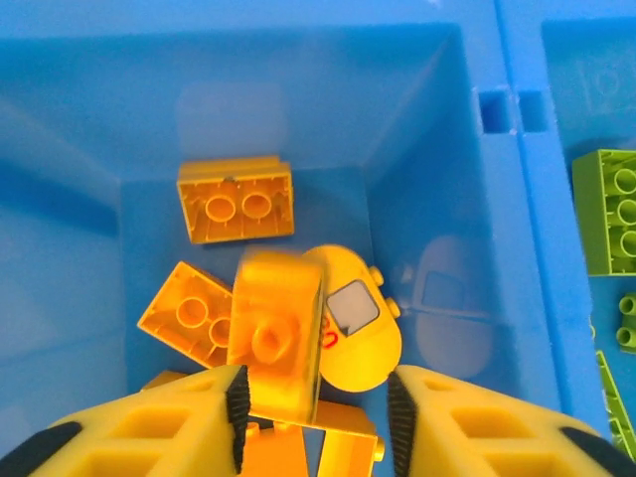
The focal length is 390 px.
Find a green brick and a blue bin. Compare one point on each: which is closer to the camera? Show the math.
Green brick: at (603, 174), depth: about 19.8 cm
Blue bin: at (383, 98), depth: about 13.0 cm
Depths: 13.0 < 19.8
Closer: blue bin
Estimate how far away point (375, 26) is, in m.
0.097
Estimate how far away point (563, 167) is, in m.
0.097
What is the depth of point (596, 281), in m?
0.210
